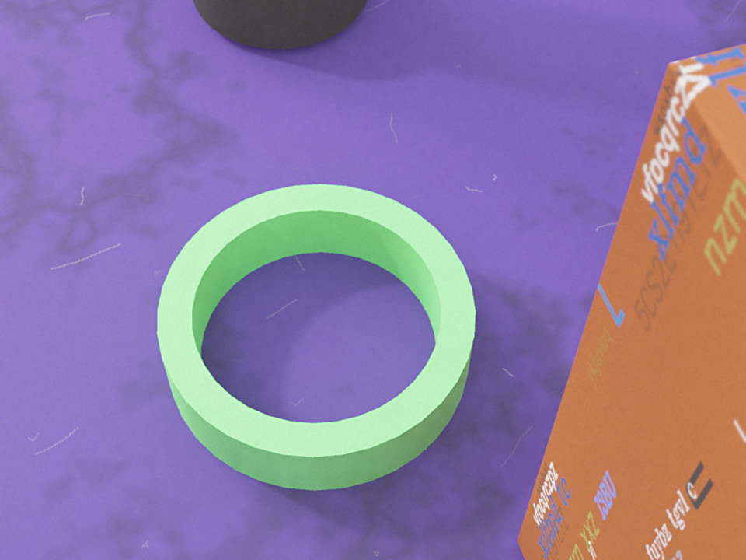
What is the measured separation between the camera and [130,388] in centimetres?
37.0

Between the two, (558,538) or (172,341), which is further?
(172,341)

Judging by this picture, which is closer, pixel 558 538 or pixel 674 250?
pixel 674 250

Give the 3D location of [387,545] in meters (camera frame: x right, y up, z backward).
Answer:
(0.004, -0.077, -0.343)

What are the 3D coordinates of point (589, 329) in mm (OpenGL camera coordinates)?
(44, -10, -238)

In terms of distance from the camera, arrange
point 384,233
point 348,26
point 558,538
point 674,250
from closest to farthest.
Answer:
point 674,250 → point 558,538 → point 384,233 → point 348,26

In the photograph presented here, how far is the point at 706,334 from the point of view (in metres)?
0.187

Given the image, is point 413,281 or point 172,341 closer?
point 172,341

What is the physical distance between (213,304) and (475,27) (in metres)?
0.159

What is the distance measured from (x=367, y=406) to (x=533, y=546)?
0.071 m

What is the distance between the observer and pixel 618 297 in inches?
8.62

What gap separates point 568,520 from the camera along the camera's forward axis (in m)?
0.288

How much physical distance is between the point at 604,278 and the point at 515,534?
14.3 centimetres

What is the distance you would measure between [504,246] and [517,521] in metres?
0.099

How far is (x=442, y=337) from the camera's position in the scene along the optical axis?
353 millimetres

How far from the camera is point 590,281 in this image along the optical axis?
1.291 feet

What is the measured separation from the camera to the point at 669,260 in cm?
19.3

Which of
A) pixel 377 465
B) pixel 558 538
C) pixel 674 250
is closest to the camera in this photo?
pixel 674 250

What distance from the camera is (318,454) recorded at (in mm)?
332

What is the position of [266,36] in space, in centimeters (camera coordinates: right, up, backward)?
(-4.0, 9.1, -43.9)

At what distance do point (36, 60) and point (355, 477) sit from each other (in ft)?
0.693

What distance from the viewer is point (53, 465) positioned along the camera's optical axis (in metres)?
0.355

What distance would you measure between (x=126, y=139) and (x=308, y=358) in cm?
11.3
